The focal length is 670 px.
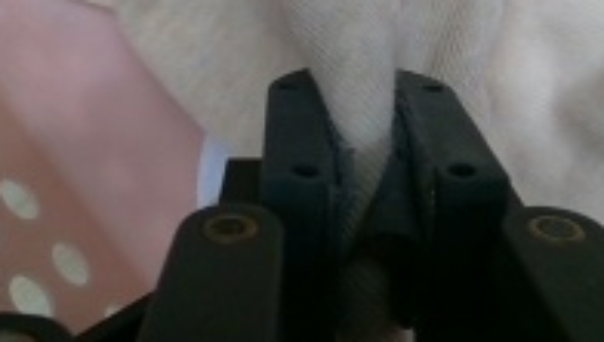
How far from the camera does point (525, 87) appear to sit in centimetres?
11.9

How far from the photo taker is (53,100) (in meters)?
0.138

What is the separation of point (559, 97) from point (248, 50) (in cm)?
5.6

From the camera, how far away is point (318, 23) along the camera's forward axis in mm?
83

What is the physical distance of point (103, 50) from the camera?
0.445 feet

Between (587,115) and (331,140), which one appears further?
(587,115)

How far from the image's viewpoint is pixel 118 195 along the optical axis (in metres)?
0.141

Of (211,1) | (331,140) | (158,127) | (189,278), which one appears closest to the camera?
(189,278)

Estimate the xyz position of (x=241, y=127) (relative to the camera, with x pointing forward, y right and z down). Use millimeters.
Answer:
(112, -10, -7)

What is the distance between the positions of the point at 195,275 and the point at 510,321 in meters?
0.033

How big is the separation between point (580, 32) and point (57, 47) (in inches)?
3.99

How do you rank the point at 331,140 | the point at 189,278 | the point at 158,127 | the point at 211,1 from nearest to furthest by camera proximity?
the point at 189,278
the point at 331,140
the point at 211,1
the point at 158,127

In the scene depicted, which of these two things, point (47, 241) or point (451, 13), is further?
point (47, 241)

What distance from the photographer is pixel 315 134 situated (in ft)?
0.281

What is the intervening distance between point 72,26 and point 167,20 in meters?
0.033

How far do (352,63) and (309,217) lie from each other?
0.068 ft

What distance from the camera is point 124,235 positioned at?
141 mm

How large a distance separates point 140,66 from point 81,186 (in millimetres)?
28

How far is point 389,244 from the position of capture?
0.082 metres

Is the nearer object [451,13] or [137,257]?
[451,13]

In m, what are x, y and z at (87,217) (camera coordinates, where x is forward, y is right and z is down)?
(0.137, -0.043, 0.009)

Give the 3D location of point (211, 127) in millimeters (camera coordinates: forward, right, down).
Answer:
(116, -16, -8)

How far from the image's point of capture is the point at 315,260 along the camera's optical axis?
7.9cm
